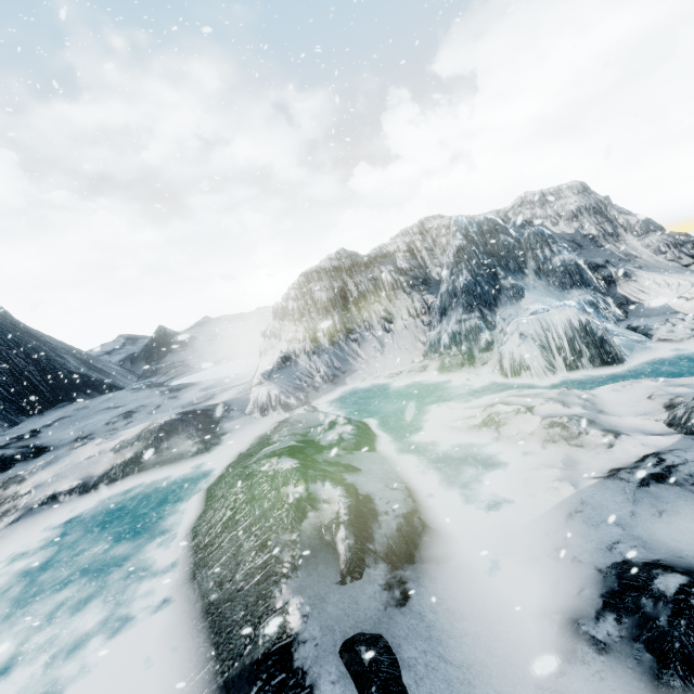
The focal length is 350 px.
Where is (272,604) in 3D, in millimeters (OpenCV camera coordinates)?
(-879, 3047, 4105)

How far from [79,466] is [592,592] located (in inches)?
510

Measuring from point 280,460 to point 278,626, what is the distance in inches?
111

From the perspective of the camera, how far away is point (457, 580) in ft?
13.8

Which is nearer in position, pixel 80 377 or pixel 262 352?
pixel 262 352

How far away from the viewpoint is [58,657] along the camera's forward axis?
189 inches

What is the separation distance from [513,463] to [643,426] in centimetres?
229

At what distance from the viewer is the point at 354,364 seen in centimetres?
1398

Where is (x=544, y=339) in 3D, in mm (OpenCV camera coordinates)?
(5552, -198, 9734)

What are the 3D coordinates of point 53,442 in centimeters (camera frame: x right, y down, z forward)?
(-1242, 406, 1469)

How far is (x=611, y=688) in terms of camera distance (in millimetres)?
2877

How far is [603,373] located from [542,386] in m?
1.45

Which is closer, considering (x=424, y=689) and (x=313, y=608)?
(x=424, y=689)

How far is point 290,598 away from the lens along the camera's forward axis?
4.13 m

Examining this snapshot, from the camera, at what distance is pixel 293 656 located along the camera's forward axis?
3535 millimetres

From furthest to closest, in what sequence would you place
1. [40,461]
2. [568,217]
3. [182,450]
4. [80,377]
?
[80,377]
[568,217]
[40,461]
[182,450]

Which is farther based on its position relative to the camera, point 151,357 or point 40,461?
point 151,357

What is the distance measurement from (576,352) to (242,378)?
15.8m

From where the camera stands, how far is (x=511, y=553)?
4.45 metres

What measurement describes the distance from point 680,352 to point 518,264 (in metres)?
6.89

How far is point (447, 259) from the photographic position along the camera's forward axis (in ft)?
51.7

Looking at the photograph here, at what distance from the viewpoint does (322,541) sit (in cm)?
479

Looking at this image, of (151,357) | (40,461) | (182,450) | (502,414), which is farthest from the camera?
(151,357)
